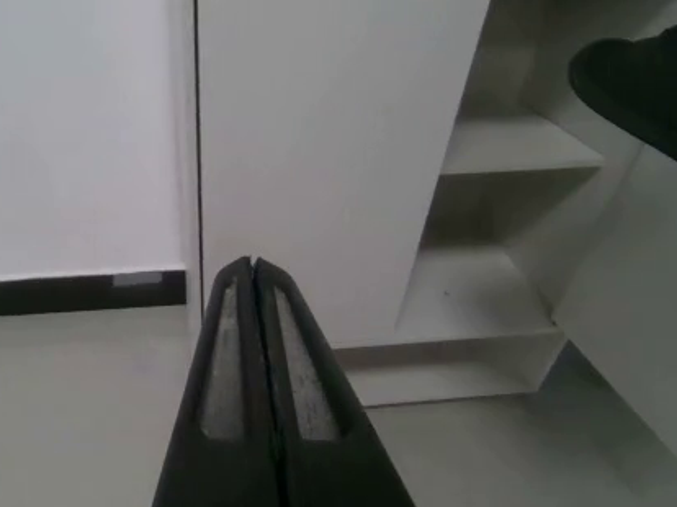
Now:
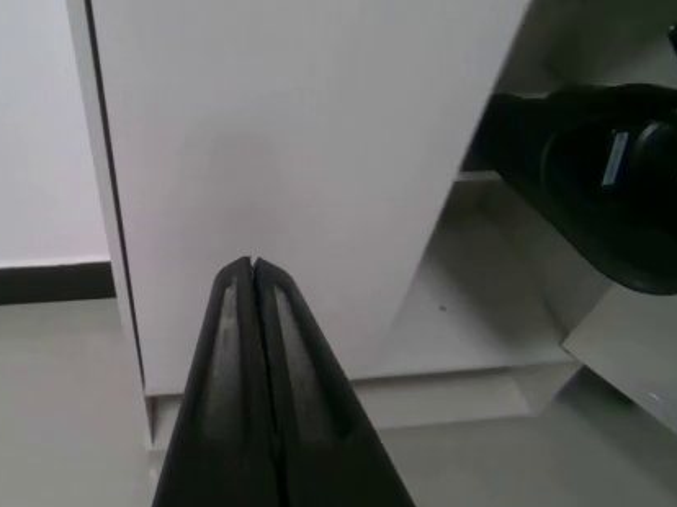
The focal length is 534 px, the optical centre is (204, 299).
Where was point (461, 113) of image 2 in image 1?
[438, 118]
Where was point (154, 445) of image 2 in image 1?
hidden
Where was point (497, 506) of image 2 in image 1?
[498, 462]
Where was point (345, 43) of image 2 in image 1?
[359, 69]
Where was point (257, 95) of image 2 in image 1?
[302, 104]
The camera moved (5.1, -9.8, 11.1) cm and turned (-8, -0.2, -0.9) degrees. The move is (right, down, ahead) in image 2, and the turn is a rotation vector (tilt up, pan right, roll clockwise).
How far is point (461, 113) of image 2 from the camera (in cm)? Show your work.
In image 1: (438, 118)
Lens distortion: small
Corrected for the turn = (438, 118) rotated by (8, 0.2, 0.9) degrees = (458, 34)
Shift in y = 34 - 113 = -79 px
Pixels from centre = 34 - 299 = -265 px
Depth = (focal length * move down - pixels from centre * move ahead) / shift = (534 * (-9.8) - (-265) * 11.1) / (-79) = (-5233.2 - (-2941.5)) / (-79) = -2291.7 / (-79) = 29.0 cm
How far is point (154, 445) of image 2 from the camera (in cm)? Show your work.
In image 1: hidden, so can't triangulate
Depth by eye ~ 53.1 cm
